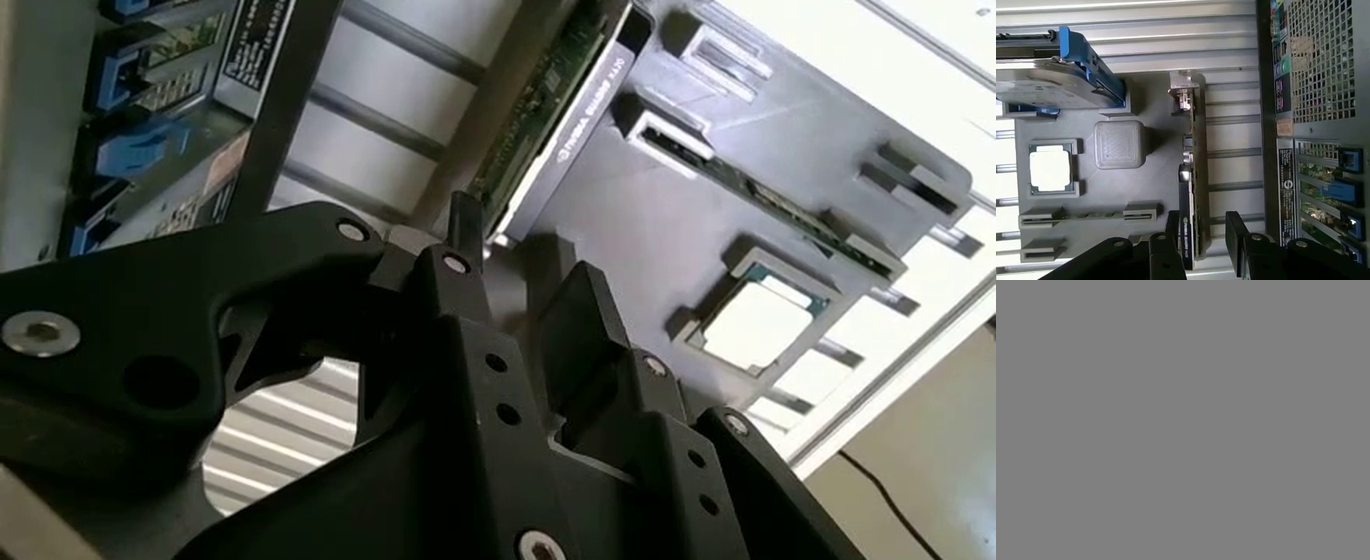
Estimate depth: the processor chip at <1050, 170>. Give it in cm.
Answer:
27.2 centimeters
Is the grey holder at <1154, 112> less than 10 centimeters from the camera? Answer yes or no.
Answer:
no
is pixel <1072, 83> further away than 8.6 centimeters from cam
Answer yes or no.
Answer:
yes
